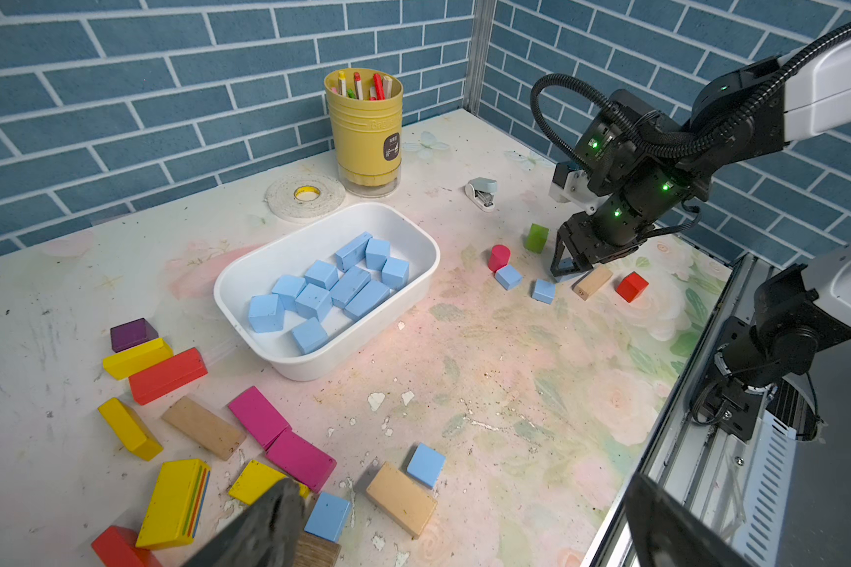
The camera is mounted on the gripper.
**Seen from the wrist camera, is moving the tan wooden block at (394,491) toward the brown wooden block at (187,415) a move to the right or to the left?**
left

**Is the blue cube at (266,308) situated within 30 in of the tips of the gripper's fingers, straight-line? Return a boolean.**
true

**which way does the blue cube at (266,308) move in the image to get to the brown wooden block at (187,415), up or down?**
down

